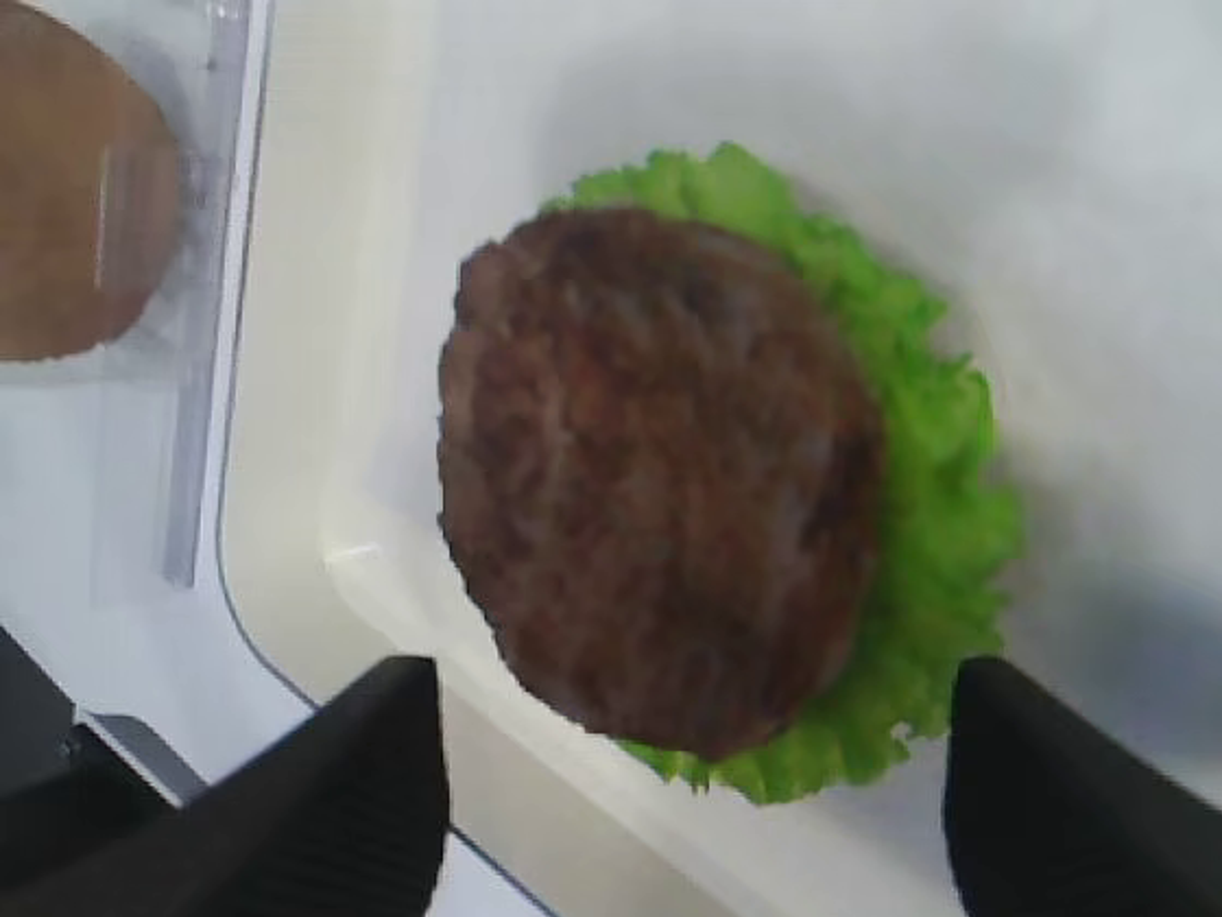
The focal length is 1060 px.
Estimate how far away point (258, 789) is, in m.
0.087
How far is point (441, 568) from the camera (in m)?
0.267
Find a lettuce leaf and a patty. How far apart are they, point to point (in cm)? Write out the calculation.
Lettuce leaf: pixel (952, 525), depth ≈ 15.8 cm
Patty: pixel (662, 453), depth ≈ 16.5 cm
Gap across the image ≈ 4.5 cm
Depth gap = 16.5 - 15.8 = 0.7 cm
Total distance = sqrt(gap across the image^2 + depth gap^2) = sqrt(4.5^2 + 0.7^2) = 4.6 cm
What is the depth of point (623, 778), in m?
0.241
